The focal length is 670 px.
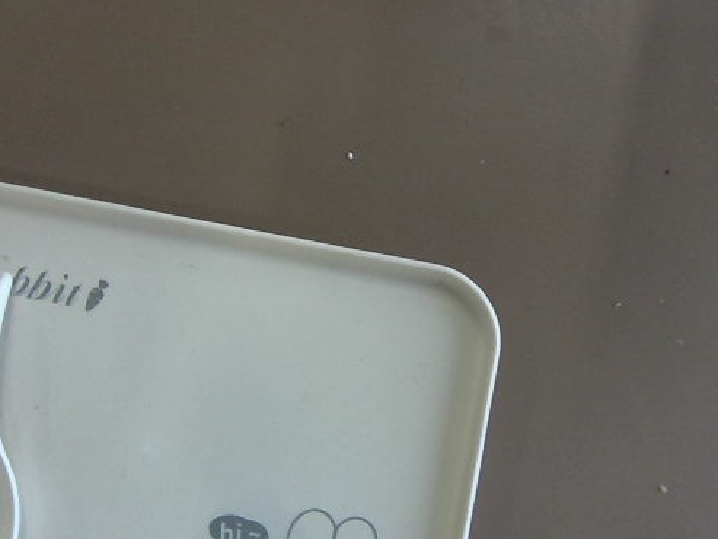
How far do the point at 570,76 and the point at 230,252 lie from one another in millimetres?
183

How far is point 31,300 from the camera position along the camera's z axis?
13.44 inches

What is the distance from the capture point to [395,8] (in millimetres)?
325

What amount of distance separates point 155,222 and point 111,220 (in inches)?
0.90

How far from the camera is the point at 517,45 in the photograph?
31.7 cm

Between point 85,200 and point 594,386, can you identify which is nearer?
point 594,386

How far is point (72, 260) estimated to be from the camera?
1.114ft

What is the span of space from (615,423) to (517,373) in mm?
49

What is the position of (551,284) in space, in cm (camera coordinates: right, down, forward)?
(9.0, 0.7, 31.1)

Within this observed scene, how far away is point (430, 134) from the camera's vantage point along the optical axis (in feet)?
1.05

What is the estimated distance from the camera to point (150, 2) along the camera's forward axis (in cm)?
34.2

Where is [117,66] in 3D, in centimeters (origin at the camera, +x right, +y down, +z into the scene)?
(-12.1, -10.2, 34.3)

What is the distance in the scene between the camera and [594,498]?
0.30m

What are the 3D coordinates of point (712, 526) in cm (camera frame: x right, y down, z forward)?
(15.9, 11.6, 29.8)

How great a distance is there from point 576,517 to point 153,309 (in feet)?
0.73

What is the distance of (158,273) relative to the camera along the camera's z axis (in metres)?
0.33

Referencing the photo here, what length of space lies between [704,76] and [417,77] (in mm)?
135

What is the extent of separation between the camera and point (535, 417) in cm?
31.0

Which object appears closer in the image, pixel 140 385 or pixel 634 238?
pixel 634 238

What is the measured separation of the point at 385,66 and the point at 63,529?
272 millimetres
